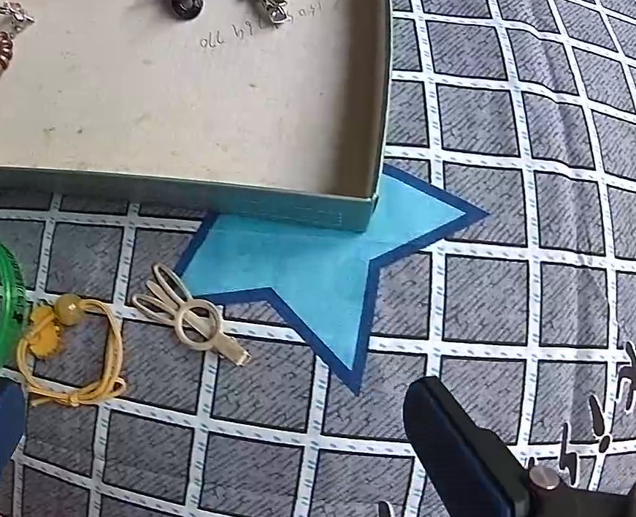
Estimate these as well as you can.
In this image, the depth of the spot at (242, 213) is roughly 6.8 inches.
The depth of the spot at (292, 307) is 6.8 inches.
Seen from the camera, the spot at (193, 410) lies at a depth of 6.5 inches.
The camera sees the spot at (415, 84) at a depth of 7.6 inches.
